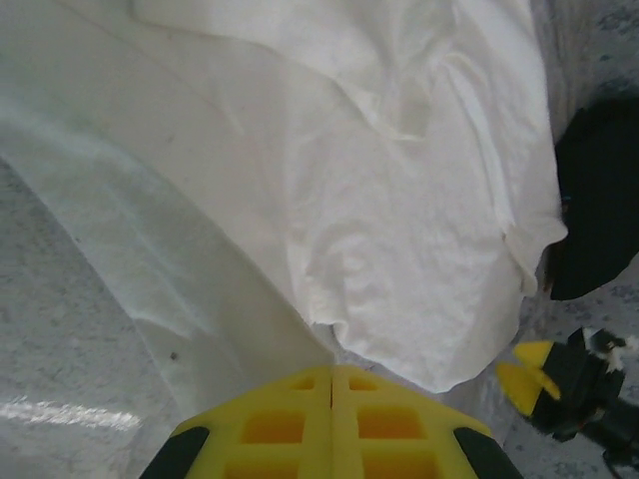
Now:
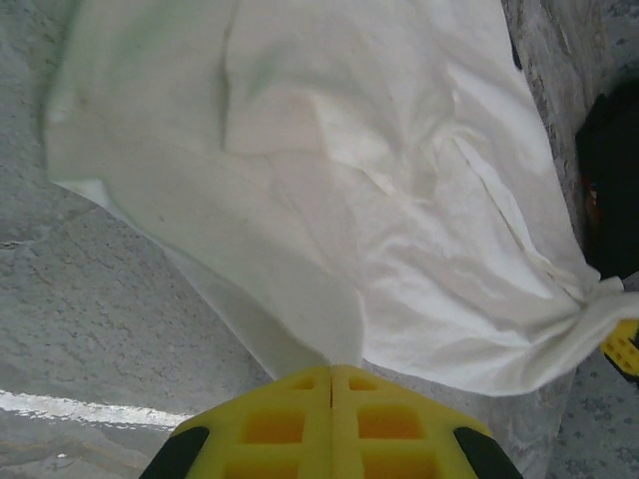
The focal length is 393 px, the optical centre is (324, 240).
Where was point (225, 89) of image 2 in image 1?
out of view
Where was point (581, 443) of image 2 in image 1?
[522, 457]
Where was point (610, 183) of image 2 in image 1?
[582, 198]
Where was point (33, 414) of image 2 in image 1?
out of view
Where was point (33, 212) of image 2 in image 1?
out of view
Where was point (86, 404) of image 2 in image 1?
out of view
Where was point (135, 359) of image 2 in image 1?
[11, 355]
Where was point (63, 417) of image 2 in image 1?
out of view
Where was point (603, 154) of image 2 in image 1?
[580, 168]
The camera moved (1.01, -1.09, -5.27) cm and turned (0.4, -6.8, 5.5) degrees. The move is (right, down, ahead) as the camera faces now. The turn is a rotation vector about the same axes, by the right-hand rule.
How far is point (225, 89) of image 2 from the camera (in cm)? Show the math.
Same point in image 1: out of view, so can't triangulate
Estimated depth ~ 19.7 cm
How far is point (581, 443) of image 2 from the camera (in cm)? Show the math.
Same point in image 1: (522, 457)
Lens distortion: small
With the camera's turn undone = (522, 457) rotated by (-0.4, 6.8, -5.5) degrees = (608, 453)
Shift in x = 608 - 581 = 27 px
Pixels from centre = 608 - 324 = 284 px
Depth = (focal length * move right - pixels from centre * move ahead) / shift = (393 * 1.01 - 284 * (-5.27)) / 27 = (396.93 - (-1496.68)) / 27 = 1893.61 / 27 = 70.1 cm
